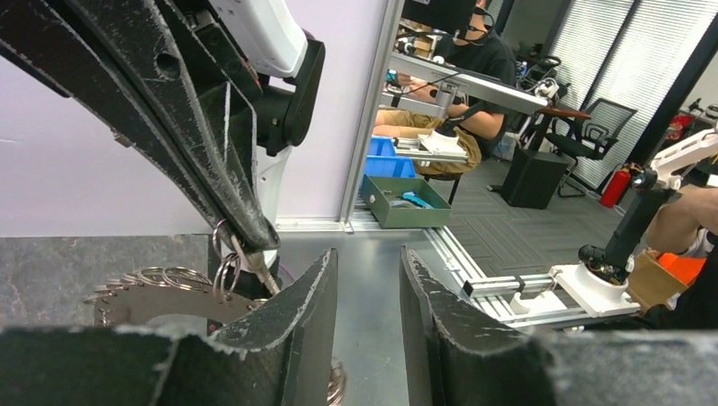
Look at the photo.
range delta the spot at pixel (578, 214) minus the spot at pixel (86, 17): 324.0 centimetres.
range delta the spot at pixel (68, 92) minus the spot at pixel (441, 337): 7.2 centimetres.
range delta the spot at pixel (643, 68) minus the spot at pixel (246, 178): 345.3 centimetres.
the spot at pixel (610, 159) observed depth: 386.9 centimetres.
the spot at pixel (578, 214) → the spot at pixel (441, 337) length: 383.7 centimetres.
